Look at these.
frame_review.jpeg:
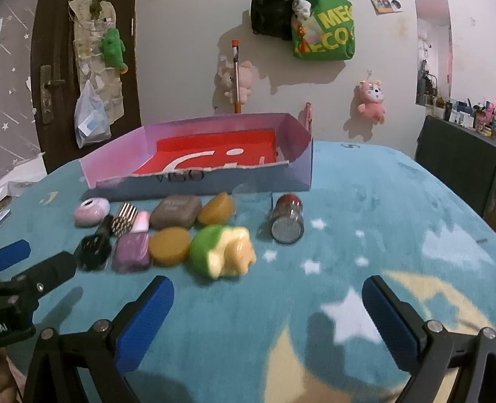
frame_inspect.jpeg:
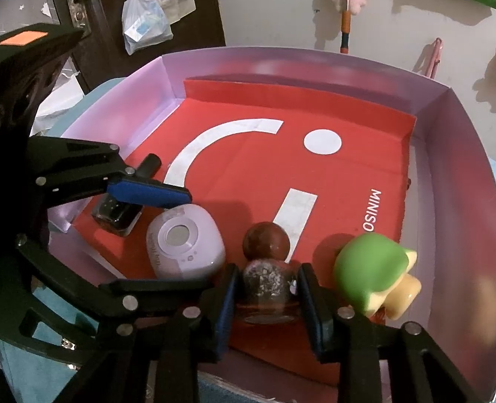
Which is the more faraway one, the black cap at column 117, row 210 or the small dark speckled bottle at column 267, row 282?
the black cap

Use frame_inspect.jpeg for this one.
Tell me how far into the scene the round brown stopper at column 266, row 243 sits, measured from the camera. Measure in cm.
11.6 cm

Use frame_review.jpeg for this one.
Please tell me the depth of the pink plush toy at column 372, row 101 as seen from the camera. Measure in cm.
102.0 cm

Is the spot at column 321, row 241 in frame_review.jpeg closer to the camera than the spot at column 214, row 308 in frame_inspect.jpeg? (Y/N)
N

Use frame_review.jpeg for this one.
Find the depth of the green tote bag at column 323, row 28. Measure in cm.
81.1 cm

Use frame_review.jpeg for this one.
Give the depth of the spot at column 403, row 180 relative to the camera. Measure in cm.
29.1 cm

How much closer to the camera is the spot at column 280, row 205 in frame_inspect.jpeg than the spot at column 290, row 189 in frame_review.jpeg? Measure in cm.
11.8 cm

